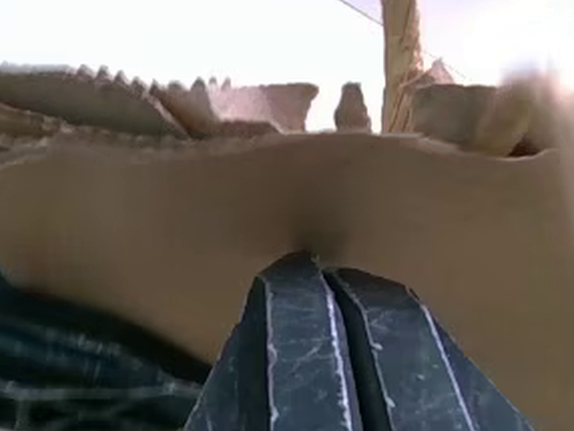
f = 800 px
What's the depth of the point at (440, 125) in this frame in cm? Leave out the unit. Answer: 9.4
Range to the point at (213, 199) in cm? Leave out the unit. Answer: 10.3
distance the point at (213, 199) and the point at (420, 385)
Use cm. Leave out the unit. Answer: 4.4
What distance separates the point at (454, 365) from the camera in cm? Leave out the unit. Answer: 7.0
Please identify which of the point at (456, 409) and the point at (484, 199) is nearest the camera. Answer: point at (456, 409)
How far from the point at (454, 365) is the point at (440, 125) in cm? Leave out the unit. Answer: 3.4
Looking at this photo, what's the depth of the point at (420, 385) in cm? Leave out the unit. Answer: 6.7
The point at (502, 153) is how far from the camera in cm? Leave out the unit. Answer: 9.2
